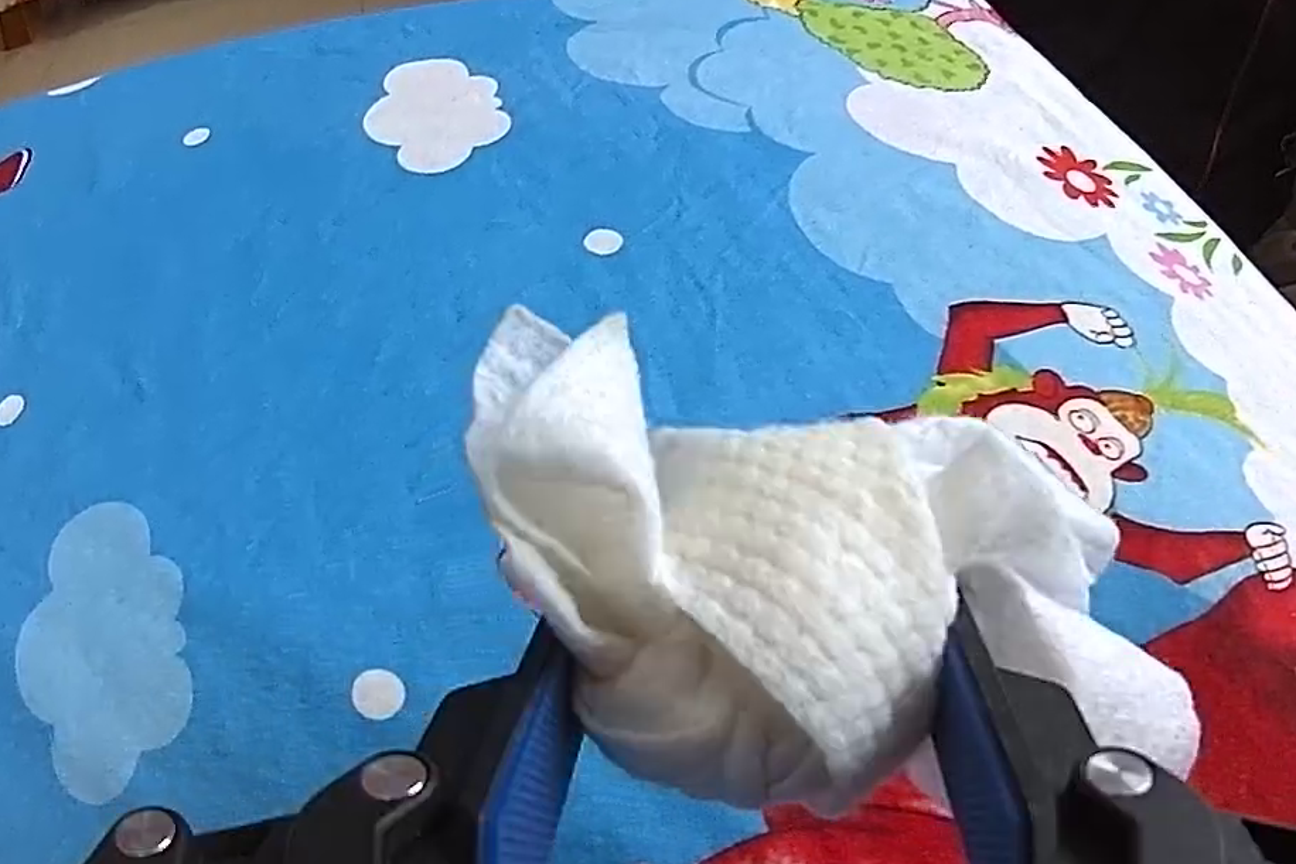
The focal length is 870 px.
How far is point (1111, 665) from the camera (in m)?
0.113
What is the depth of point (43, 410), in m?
0.204
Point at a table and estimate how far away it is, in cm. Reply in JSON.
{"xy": [225, 345], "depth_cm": 23.2}
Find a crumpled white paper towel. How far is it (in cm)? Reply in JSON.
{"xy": [763, 571], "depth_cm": 9.9}
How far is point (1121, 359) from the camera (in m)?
0.276
